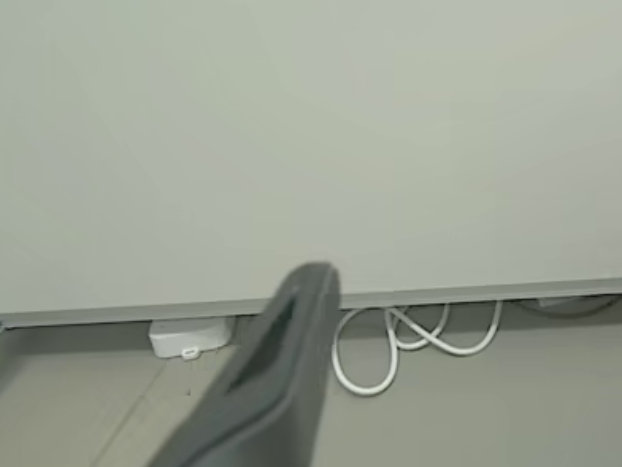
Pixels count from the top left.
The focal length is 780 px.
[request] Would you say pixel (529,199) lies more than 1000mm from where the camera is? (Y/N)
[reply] N
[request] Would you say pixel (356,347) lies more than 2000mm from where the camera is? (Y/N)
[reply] N
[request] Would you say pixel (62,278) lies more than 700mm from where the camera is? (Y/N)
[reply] Y
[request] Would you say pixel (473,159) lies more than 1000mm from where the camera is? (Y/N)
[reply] N
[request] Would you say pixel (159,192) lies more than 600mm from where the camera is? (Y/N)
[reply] Y
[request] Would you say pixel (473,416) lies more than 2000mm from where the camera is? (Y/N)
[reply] N
